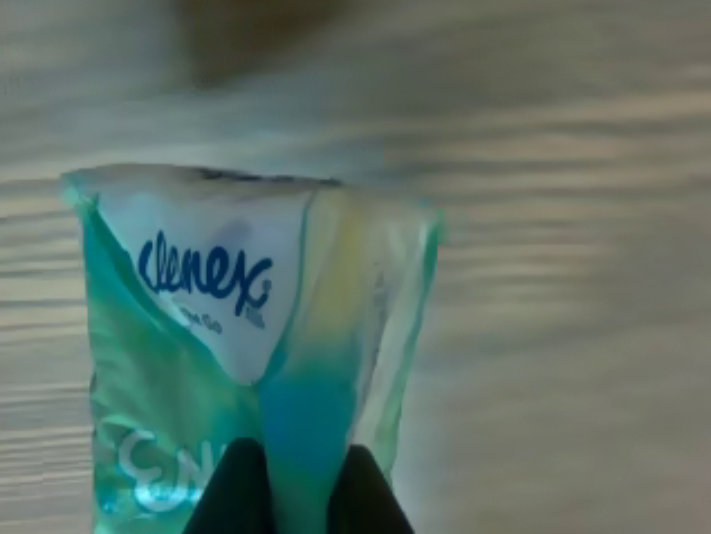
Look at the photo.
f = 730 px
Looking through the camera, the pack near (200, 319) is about 97 mm away.
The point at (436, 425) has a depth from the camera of 228 mm.
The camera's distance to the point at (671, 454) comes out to 250 mm.
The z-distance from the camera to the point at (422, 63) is 152 mm.
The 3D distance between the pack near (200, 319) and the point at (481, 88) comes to 90 mm.
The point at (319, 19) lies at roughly 144 mm from the camera.
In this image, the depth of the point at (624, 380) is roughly 223 mm.
